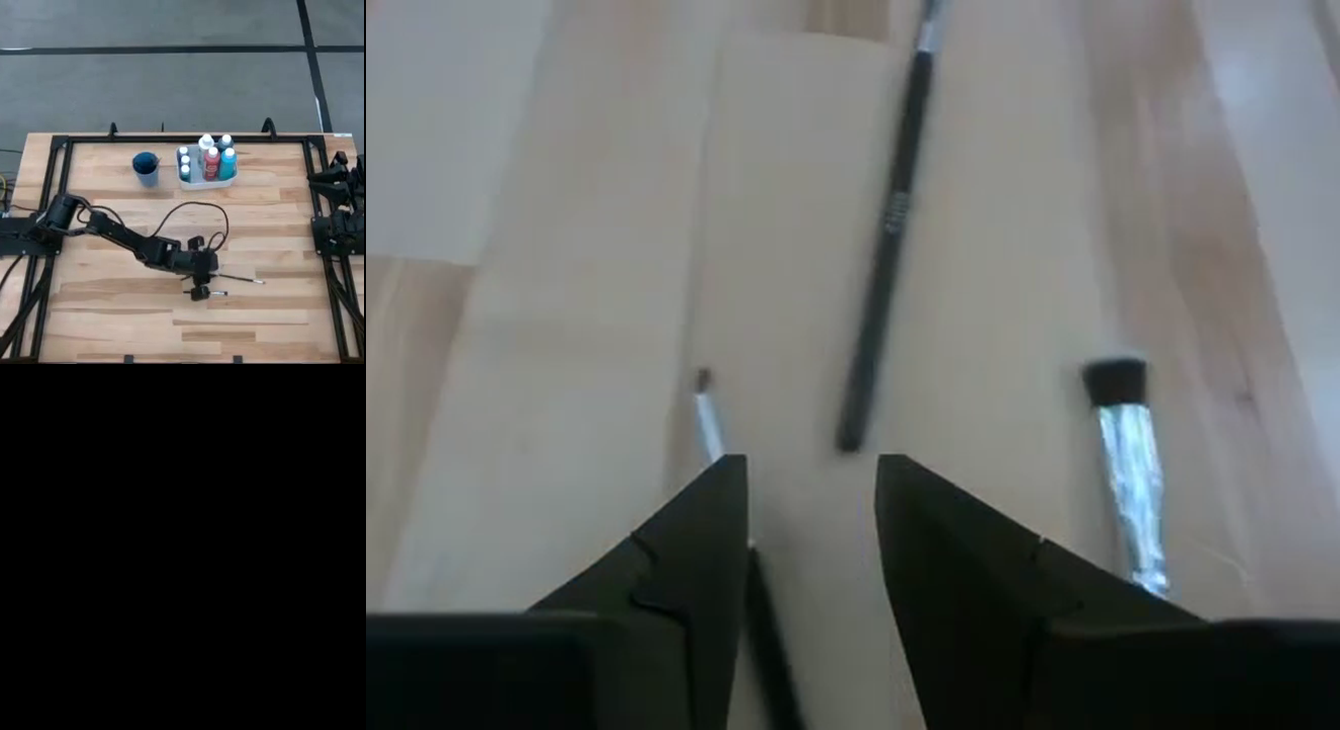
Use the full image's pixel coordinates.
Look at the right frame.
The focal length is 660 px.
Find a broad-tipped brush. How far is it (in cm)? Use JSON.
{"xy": [1123, 457], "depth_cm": 12.8}
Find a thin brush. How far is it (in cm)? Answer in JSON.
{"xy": [714, 434], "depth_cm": 12.5}
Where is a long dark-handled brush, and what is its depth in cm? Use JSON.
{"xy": [886, 225], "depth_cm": 14.7}
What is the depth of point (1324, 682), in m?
0.036
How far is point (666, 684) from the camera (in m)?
0.047
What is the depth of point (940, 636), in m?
0.080
